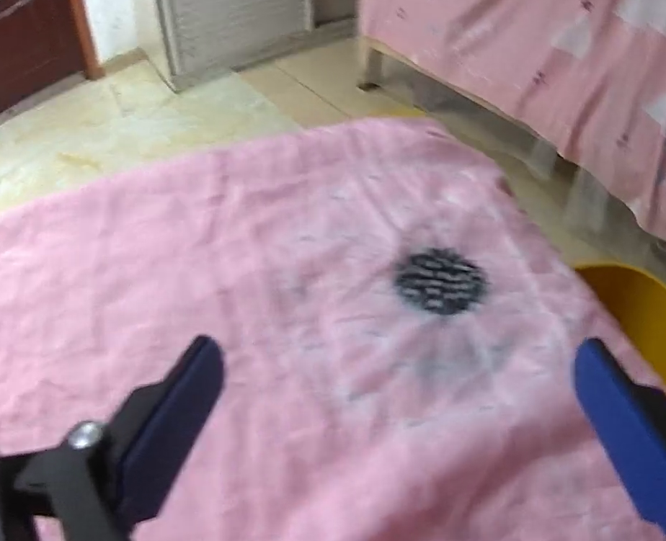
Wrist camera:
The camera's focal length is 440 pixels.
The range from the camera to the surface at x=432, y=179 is 29.7 centimeters.
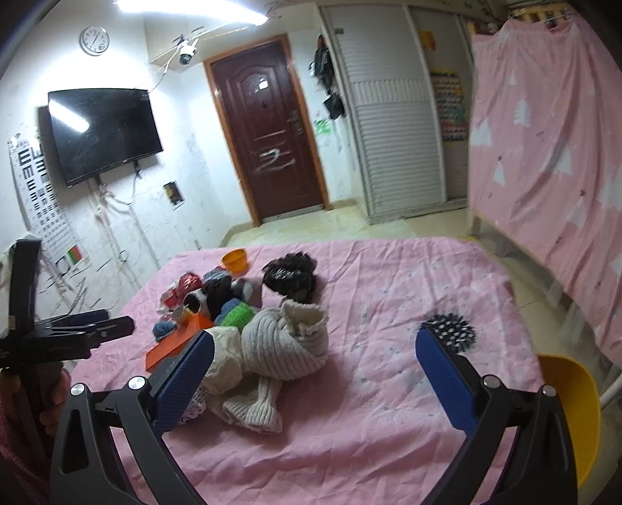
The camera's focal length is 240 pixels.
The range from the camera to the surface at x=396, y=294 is 23.8 centimeters.
